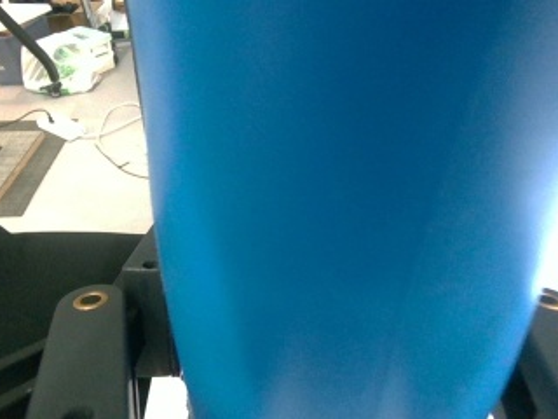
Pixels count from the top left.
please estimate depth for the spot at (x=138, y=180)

From where the picture was taken, the spot at (x=138, y=180) is about 1.650 metres away.

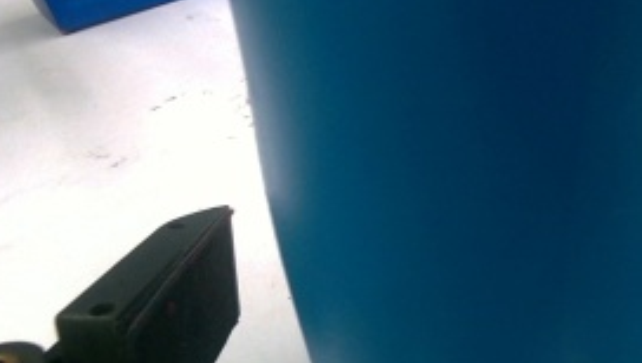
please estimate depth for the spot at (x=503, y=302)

From where the picture was taken, the spot at (x=503, y=302) is about 0.050 metres away.

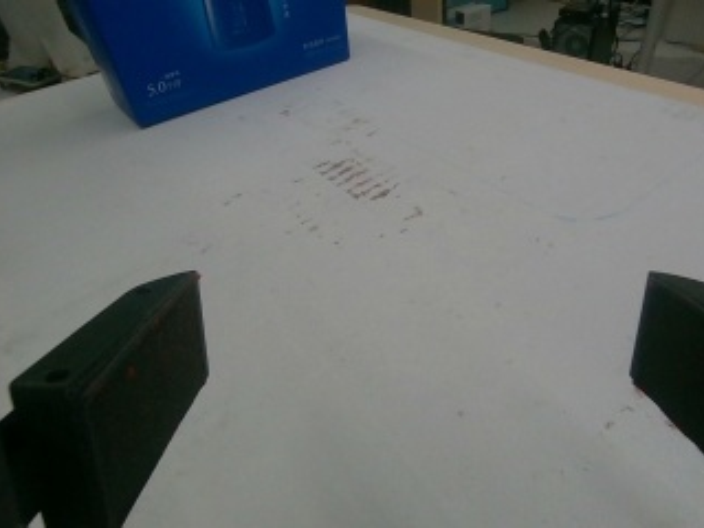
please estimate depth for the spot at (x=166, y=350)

From where the picture was taken, the spot at (x=166, y=350) is about 0.078 metres away.

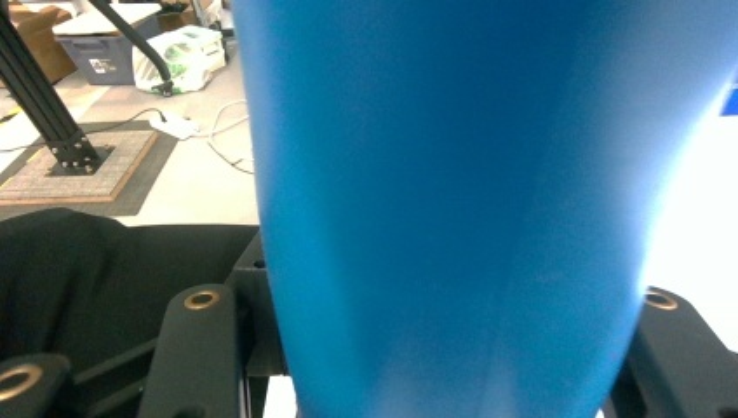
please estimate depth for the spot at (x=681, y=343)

From where the picture was taken, the spot at (x=681, y=343) is about 0.062 metres away.

